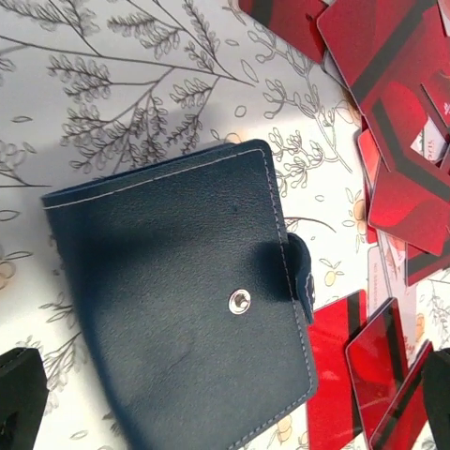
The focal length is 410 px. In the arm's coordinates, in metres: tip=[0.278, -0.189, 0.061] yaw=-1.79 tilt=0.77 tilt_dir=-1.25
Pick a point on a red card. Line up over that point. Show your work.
Red card: at (301, 35)
Going straight down, the gripper lands at: (155, 329)
Error right in the picture ≈ 0.084 m
Error up in the picture ≈ 0.113 m
Picture right, in the arm's axes = (cos(yaw), sin(yaw)) = (cos(-1.79), sin(-1.79)) = (-0.217, -0.976)
Picture up, in the arm's axes = (-sin(yaw), cos(yaw)) = (0.976, -0.217)
Move = error right * picture right + error up * picture up = 0.084 * (-0.217, -0.976) + 0.113 * (0.976, -0.217) = (0.092, -0.107) m
New position = tip + move = (0.278, -0.189) + (0.092, -0.107) = (0.370, -0.296) m
Length of the move = sqrt(0.092^2 + (-0.107)^2) = 0.141 m
Already lined up (within 0.02 m)? 0.141 >= 0.02, so no
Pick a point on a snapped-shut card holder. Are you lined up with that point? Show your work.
Snapped-shut card holder: at (188, 266)
Going straight down, the gripper lands at: (155, 329)
Error right in the picture ≈ 0.011 m
Error up in the picture ≈ 0.019 m
Picture right, in the arm's axes = (cos(yaw), sin(yaw)) = (cos(-1.79), sin(-1.79)) = (-0.217, -0.976)
Picture up, in the arm's axes = (-sin(yaw), cos(yaw)) = (0.976, -0.217)
Move = error right * picture right + error up * picture up = 0.011 * (-0.217, -0.976) + 0.019 * (0.976, -0.217) = (0.016, -0.015) m
New position = tip + move = (0.278, -0.189) + (0.016, -0.015) = (0.294, -0.204) m
Length of the move = sqrt(0.016^2 + (-0.015)^2) = 0.022 m
Lined up (within 0.02 m)? 0.022 >= 0.02, so no
